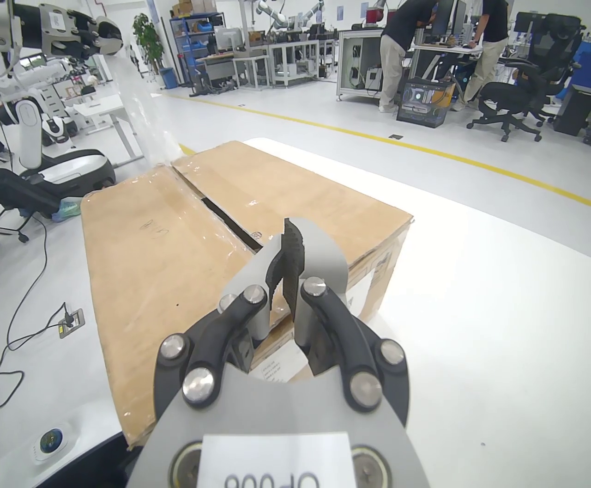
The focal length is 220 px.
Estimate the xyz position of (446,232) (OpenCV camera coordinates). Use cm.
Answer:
(29.2, -0.9, 39.3)

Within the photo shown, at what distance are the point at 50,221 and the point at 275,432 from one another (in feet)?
7.925

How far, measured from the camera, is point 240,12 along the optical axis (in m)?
4.255

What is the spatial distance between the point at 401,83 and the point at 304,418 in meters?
3.573

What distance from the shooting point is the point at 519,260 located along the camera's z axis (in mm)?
332

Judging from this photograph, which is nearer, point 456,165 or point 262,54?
point 456,165

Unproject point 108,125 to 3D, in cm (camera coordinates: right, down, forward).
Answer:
(-287.5, -181.7, 340.5)

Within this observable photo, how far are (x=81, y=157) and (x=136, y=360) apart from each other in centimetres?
233.9

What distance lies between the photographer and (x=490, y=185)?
1527 mm

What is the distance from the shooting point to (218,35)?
4203 millimetres

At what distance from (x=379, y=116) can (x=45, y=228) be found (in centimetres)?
350.6

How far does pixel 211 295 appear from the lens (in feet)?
0.492

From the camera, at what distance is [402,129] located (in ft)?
7.816

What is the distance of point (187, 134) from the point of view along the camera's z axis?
110.79 inches

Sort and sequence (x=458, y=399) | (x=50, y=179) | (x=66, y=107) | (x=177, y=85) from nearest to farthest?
(x=458, y=399), (x=50, y=179), (x=66, y=107), (x=177, y=85)

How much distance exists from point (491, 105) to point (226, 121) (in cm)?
319.2

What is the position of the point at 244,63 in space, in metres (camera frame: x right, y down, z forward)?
(-0.884, -3.600, 4.415)

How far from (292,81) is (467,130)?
11.793ft

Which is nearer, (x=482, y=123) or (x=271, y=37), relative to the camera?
(x=482, y=123)

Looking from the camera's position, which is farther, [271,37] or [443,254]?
[271,37]

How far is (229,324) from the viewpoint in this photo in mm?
75

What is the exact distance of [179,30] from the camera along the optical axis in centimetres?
430.9

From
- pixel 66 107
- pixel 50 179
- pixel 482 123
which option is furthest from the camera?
pixel 66 107
